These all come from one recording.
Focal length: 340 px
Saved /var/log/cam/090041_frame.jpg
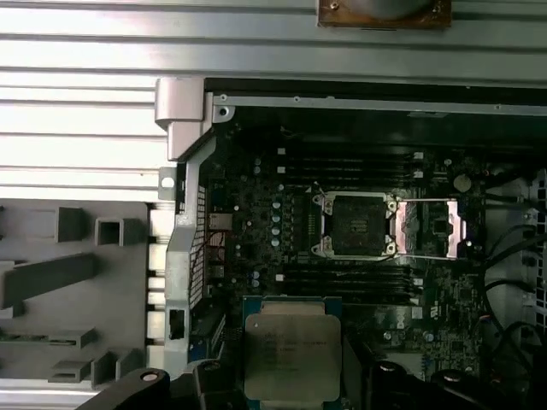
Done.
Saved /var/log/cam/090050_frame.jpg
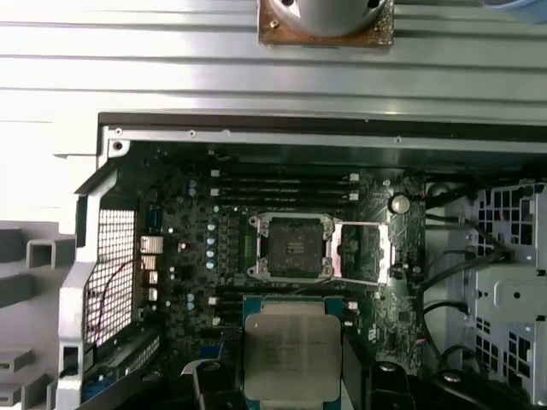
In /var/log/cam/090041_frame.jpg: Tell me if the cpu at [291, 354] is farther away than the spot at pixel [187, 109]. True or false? false
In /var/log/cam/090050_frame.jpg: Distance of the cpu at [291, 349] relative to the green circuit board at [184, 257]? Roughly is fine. 25 centimeters
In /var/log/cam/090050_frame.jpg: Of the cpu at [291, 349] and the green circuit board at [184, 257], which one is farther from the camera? the green circuit board
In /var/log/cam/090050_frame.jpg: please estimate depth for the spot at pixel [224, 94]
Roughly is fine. 40 centimeters
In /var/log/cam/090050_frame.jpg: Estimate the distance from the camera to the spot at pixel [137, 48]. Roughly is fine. 40 centimeters
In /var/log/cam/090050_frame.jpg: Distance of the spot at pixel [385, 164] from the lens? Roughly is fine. 35 centimeters
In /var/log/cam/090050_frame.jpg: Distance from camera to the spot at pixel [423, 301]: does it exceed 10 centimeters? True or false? true
